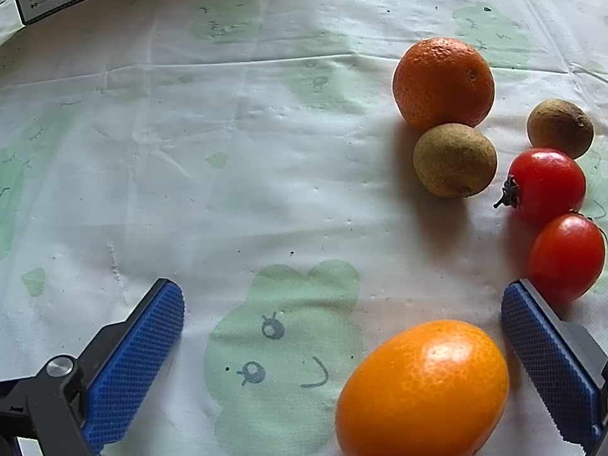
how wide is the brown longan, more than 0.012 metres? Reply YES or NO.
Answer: YES
